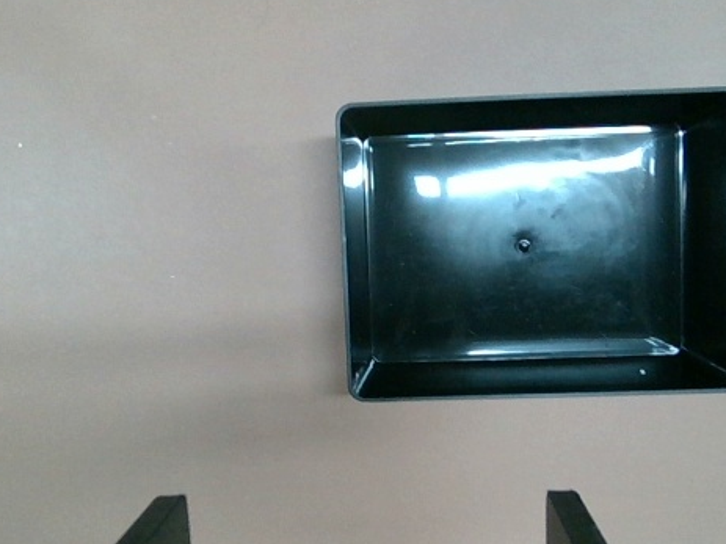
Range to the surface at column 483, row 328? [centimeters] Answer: 58.6 cm.
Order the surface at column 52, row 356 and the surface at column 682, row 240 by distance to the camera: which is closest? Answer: The surface at column 682, row 240.
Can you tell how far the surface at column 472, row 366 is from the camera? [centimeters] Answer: 57.8 cm.
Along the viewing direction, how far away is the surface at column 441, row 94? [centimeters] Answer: 57.4 cm.
